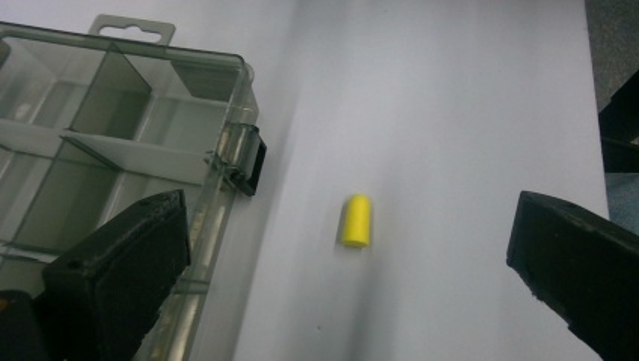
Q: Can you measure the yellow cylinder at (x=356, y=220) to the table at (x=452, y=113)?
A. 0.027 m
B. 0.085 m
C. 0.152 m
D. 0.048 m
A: B
